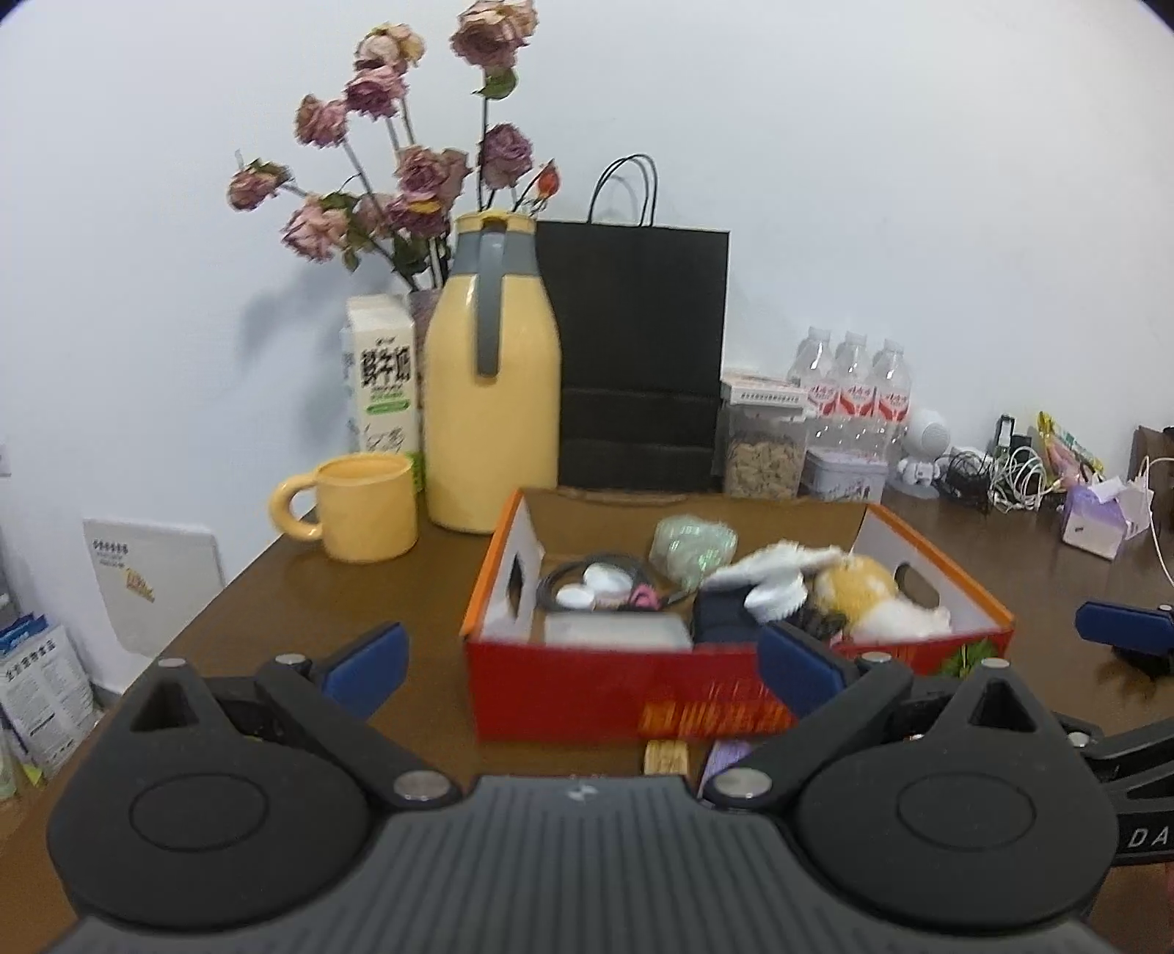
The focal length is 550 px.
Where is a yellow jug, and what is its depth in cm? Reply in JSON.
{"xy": [491, 349], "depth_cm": 45.8}
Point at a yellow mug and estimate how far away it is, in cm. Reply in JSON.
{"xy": [365, 494], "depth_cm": 44.4}
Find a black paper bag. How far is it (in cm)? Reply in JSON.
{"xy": [637, 296], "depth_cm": 61.1}
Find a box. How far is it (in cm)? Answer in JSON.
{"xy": [532, 690], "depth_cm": 25.6}
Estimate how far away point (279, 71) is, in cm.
57.4
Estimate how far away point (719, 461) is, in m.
0.686
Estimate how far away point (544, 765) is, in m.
0.261
